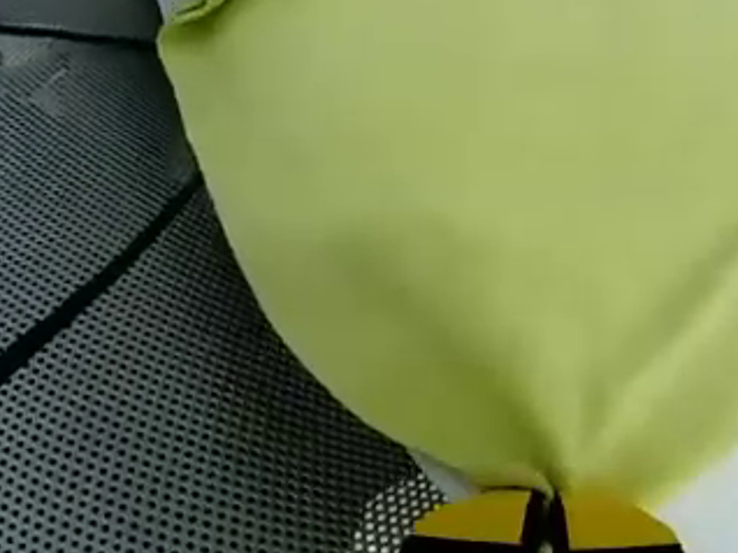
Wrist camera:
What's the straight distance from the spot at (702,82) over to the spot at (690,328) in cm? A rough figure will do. 7 cm
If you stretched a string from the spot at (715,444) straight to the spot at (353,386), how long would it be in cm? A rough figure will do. 10 cm
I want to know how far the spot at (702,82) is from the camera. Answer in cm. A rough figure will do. 10 cm
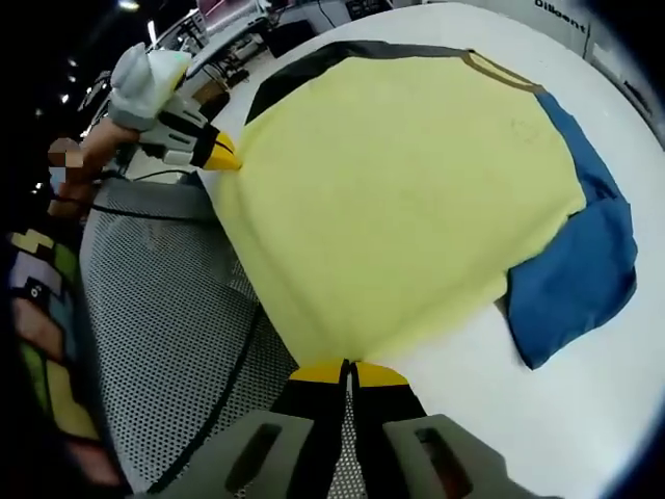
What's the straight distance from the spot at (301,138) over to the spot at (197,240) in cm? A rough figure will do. 16 cm
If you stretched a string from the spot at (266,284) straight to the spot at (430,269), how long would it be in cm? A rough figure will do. 13 cm
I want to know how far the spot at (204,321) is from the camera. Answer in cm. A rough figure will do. 16 cm
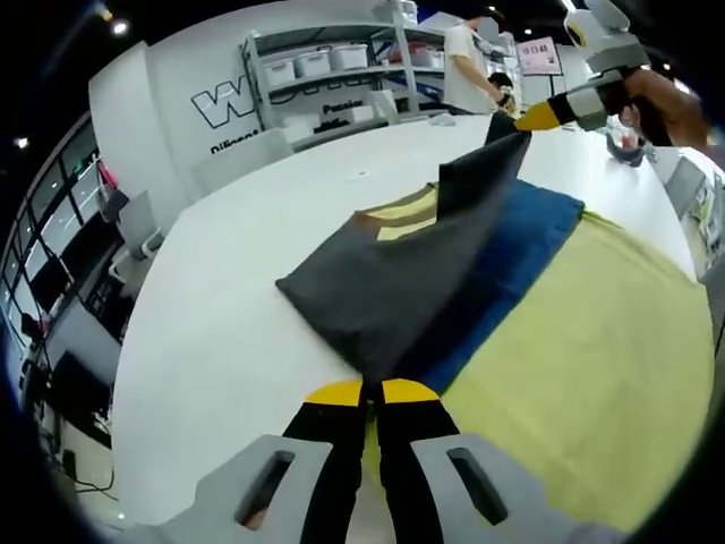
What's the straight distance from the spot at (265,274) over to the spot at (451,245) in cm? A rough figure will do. 18 cm
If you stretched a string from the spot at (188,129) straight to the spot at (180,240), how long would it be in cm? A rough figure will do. 218 cm
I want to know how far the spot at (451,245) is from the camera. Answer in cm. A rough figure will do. 17 cm
